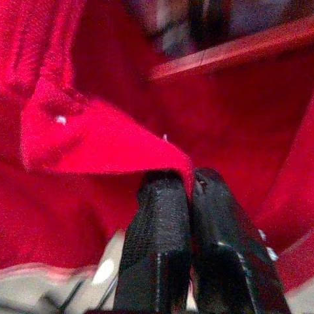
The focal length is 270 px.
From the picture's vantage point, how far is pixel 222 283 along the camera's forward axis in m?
0.06

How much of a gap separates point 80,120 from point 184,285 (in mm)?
51

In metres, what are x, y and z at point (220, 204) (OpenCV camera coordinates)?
(0.016, 0.012, 0.068)

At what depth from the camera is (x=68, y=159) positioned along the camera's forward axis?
0.07 meters

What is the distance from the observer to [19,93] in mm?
75

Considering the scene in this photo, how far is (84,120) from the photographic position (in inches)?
3.05

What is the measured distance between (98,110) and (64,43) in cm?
2.3

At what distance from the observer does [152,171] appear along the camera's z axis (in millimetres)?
77

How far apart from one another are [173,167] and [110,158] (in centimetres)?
1.8

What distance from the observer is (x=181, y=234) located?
6.1 centimetres

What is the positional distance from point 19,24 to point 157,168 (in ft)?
0.18

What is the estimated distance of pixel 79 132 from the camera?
7.6 centimetres

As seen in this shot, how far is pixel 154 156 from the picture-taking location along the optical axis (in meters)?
0.07

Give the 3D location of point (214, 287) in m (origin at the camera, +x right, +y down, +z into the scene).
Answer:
(0.013, 0.030, 0.062)

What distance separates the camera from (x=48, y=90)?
0.248ft

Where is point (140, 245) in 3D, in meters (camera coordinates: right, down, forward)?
(-0.004, 0.020, 0.061)
